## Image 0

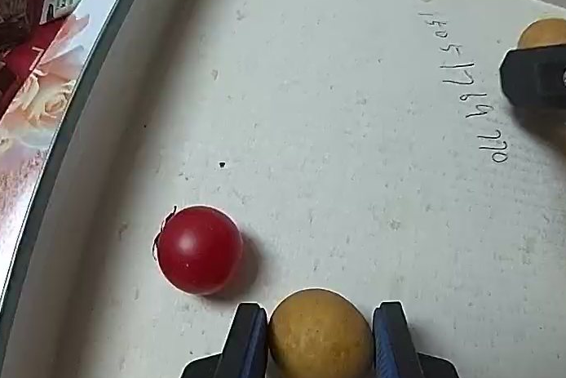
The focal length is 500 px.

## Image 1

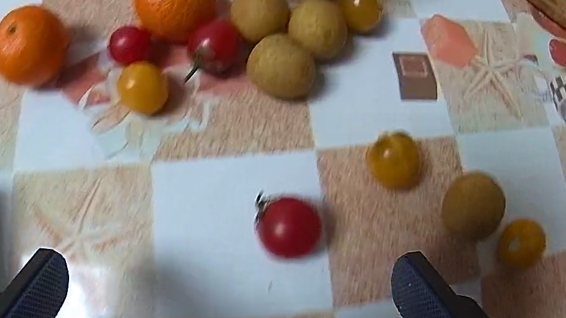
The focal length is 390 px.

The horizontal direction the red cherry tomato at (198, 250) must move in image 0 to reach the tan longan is right.
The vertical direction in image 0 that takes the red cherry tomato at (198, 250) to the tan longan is down.
